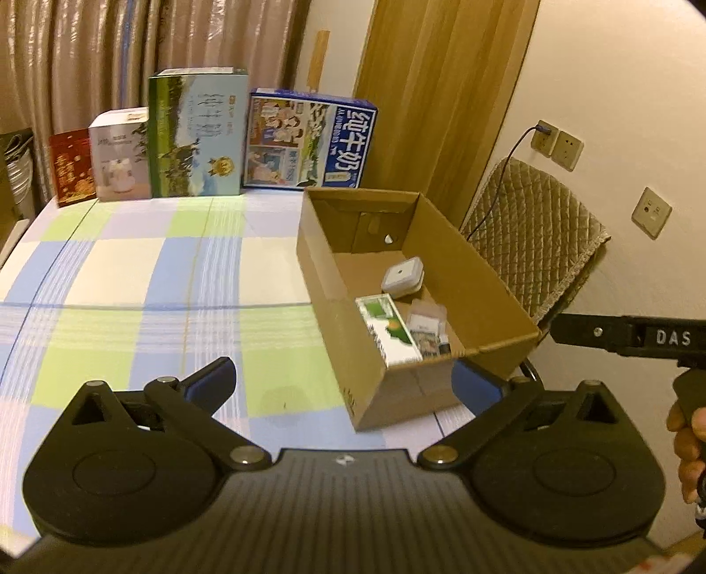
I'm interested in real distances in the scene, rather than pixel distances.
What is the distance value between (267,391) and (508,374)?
11.94 inches

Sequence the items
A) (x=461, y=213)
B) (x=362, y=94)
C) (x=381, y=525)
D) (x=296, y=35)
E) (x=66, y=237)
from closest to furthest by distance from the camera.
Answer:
(x=381, y=525) < (x=66, y=237) < (x=362, y=94) < (x=461, y=213) < (x=296, y=35)

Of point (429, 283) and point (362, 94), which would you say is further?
point (362, 94)

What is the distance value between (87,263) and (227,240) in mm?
263

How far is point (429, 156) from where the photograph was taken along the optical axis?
2.903 feet

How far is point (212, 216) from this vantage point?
1.984 ft

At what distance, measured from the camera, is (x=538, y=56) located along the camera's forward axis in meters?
0.676

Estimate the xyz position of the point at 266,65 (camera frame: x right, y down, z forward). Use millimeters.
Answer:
(-354, -973, 1240)

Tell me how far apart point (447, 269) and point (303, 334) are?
244 mm

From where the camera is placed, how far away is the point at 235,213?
2.065ft

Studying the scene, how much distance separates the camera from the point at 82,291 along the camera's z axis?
0.393 metres

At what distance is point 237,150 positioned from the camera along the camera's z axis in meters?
0.613

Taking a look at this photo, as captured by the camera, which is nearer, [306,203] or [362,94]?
[306,203]

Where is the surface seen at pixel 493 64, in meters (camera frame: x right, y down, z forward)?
(0.426, -0.616, 0.725)

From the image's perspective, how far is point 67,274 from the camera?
0.406m

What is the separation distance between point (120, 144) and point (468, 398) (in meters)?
0.705

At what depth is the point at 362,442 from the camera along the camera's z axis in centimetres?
33.3

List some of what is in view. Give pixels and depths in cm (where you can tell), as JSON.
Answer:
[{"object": "worktop", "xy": [133, 273], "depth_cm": 44.8}, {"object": "open brown cardboard box", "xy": [468, 273], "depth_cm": 45.5}, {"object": "green-and-white carton", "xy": [388, 329], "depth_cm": 35.8}, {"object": "clear plastic case", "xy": [426, 315]}]
